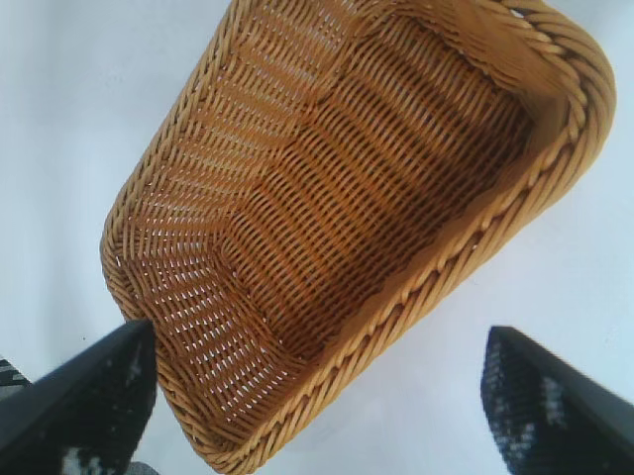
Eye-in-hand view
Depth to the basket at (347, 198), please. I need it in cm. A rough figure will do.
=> 32
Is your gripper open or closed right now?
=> Open
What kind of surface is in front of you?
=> A plain, pale grey-white surface
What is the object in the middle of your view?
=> It is an empty brown woven basket with a braided rim.
